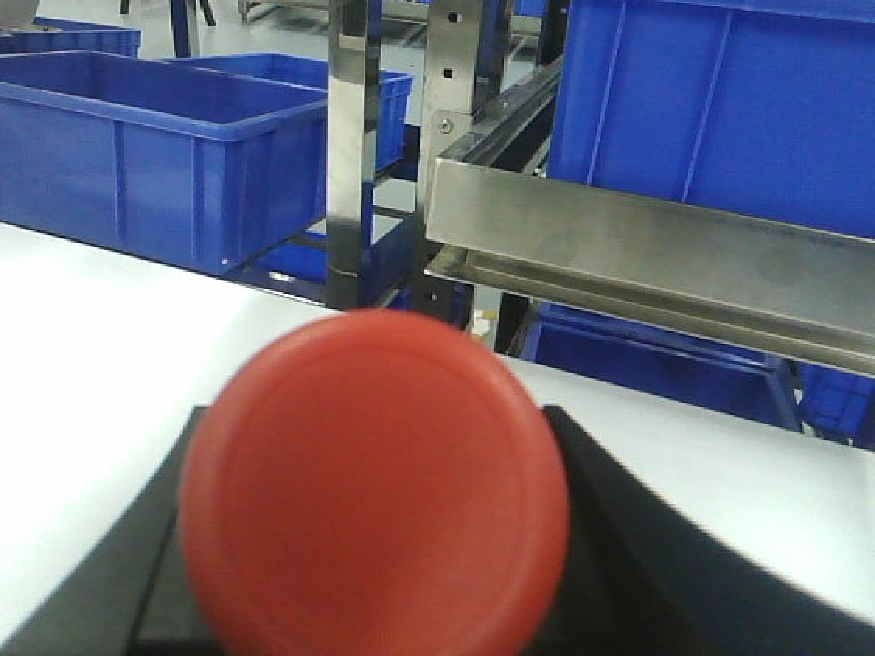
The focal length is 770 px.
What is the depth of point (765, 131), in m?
0.519
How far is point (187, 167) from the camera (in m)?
0.806
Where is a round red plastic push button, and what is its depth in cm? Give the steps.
Position in the image: (375, 485)
Endpoints: (182, 483), (564, 483)
Size in pixels = 564 - 182 = 382 px
True size ≈ 4.1 cm
Distance = focal length * true size / size in pixels = 770 * 4.1 / 382 = 8.3 cm
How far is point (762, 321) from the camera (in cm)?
56.1
